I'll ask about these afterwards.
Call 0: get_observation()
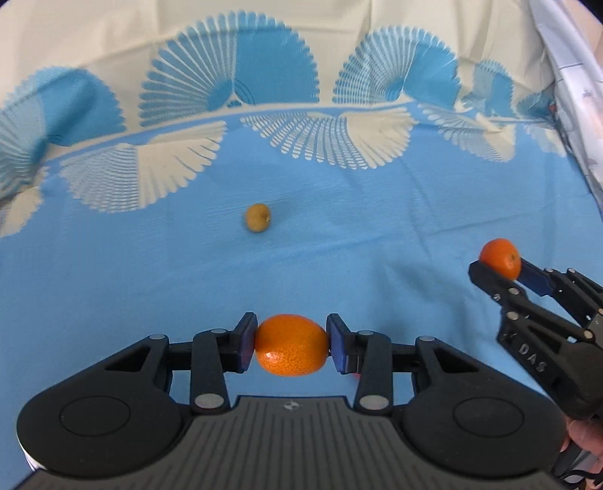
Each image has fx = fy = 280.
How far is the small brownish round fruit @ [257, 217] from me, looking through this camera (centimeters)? 28.0 cm
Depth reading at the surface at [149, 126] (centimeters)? 34.4 cm
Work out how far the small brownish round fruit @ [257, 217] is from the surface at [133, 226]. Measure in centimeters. 14.9 cm
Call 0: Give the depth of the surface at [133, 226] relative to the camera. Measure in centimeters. 28.5 cm
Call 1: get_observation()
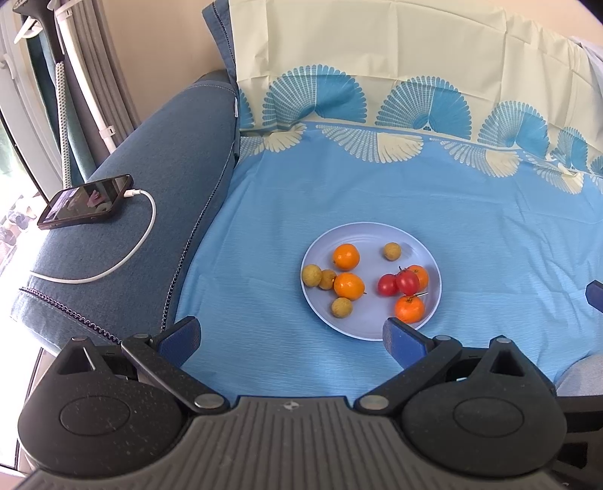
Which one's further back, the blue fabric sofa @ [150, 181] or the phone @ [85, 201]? The blue fabric sofa
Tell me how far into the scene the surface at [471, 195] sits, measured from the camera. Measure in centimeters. 48.9 cm
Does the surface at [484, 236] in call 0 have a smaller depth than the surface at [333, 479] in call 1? No
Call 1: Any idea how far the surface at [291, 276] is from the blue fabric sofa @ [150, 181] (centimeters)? 24.7 cm
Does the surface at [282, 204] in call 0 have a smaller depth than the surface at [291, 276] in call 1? Yes
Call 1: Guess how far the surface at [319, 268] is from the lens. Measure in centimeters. 36.6 cm
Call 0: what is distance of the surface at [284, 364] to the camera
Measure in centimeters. 12.3 cm
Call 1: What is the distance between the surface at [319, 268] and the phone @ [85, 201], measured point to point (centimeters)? 32.7 cm
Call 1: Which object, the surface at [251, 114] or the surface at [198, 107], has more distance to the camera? The surface at [251, 114]
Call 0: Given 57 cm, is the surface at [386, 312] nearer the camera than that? Yes
